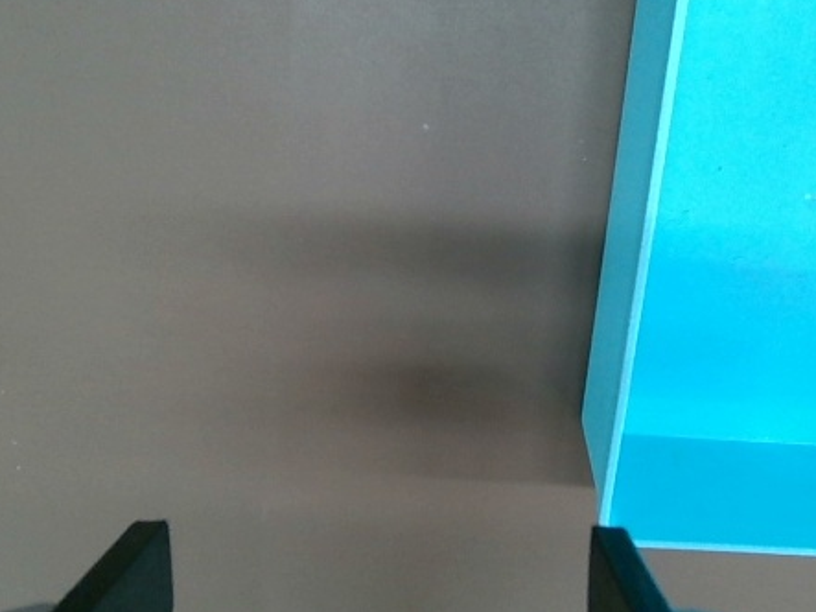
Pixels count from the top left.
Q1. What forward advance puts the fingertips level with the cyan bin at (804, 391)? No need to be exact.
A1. 25 cm

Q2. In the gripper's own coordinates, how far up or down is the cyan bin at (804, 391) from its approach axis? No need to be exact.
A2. down 3 cm

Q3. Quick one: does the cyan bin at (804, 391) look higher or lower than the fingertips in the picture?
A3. higher

